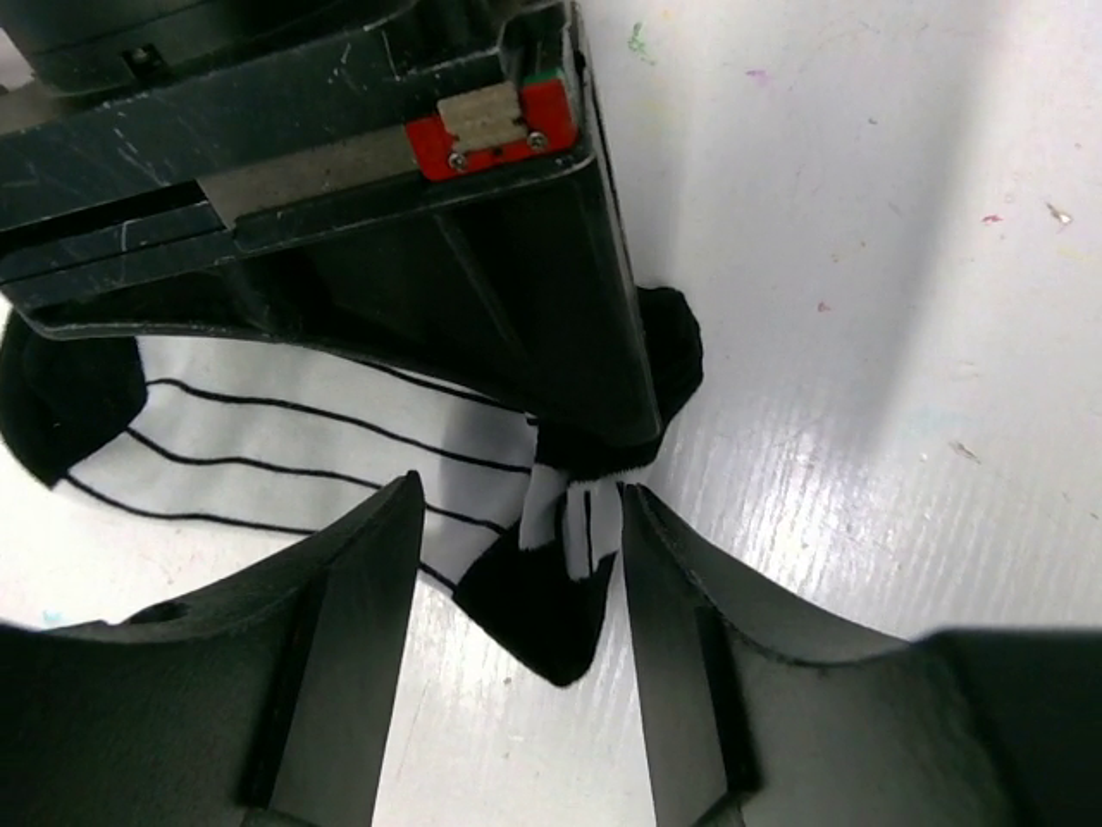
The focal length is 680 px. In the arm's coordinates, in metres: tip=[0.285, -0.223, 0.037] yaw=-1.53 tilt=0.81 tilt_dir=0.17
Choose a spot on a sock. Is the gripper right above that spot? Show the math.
Sock: pixel (235, 435)
Where the gripper would land: (531, 487)
Gap right in the image ≈ -0.086 m
Gap up in the image ≈ 0.010 m
Image right, in the arm's axes = (cos(yaw), sin(yaw)) = (cos(-1.53), sin(-1.53)) = (0.041, -0.999)
Image up, in the arm's axes = (-sin(yaw), cos(yaw)) = (0.999, 0.041)
Move = gap right × image right + gap up × image up = -0.086 × (0.041, -0.999) + 0.010 × (0.999, 0.041) = (0.006, 0.086) m
Goal = tip + move = (0.285, -0.223) + (0.006, 0.086) = (0.291, -0.137) m
Distance to move = √(0.006² + 0.086²) = 0.086 m
Lined up (within 0.02 m)? 0.086 ≥ 0.02, so no
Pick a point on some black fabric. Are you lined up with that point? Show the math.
Black fabric: pixel (71, 395)
Where the gripper would land: (531, 487)
Gap right in the image ≈ -0.115 m
Gap up in the image ≈ 0.021 m
Image right, in the arm's axes = (cos(yaw), sin(yaw)) = (cos(-1.53), sin(-1.53)) = (0.041, -0.999)
Image up, in the arm's axes = (-sin(yaw), cos(yaw)) = (0.999, 0.041)
Move = gap right × image right + gap up × image up = -0.115 × (0.041, -0.999) + 0.021 × (0.999, 0.041) = (0.016, 0.116) m
Goal = tip + move = (0.285, -0.223) + (0.016, 0.116) = (0.301, -0.107) m
Distance to move = √(0.016² + 0.116²) = 0.117 m
Lined up (within 0.02 m)? 0.117 ≥ 0.02, so no
